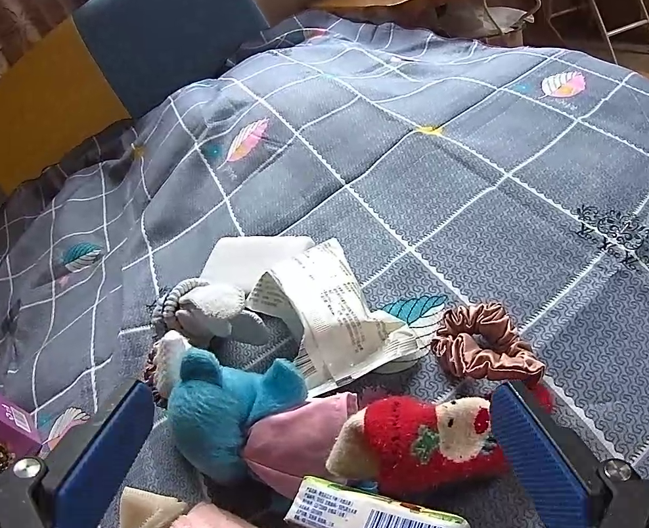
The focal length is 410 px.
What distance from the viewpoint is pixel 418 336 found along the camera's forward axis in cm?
24.7

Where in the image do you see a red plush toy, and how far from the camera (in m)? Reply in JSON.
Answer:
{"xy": [422, 440], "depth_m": 0.148}

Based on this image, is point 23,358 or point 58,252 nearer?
point 23,358

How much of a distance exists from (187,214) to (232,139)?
0.111 metres

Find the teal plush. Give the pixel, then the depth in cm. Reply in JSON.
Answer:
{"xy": [226, 414], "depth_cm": 19.5}

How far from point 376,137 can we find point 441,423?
0.304 m

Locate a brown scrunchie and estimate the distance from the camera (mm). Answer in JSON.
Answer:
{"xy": [482, 335], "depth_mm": 211}

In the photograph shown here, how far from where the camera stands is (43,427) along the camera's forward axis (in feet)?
1.055

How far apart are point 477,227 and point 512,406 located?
8.14 inches

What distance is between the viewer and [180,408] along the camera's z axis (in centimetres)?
19.7

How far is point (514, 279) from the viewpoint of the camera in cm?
24.3

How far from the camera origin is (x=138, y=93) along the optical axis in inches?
30.59

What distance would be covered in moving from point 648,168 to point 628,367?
178 mm

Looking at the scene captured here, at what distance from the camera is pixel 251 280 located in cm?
31.4

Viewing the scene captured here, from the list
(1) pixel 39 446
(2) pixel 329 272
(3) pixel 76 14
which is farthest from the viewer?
(3) pixel 76 14

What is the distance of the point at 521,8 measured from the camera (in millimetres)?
802

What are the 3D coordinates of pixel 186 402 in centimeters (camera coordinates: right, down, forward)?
(-7.3, 7.3, 19.6)

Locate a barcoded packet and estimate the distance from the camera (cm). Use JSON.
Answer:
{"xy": [376, 527], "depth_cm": 13.3}

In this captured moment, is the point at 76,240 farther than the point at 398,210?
Yes

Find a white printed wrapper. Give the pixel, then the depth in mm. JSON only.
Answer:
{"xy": [324, 304], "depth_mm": 241}

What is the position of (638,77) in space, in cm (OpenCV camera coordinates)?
(35.2, -20.7, 31.3)

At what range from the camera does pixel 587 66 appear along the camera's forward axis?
1.169 feet

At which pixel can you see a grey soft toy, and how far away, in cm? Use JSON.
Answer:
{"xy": [206, 304], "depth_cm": 24.6}
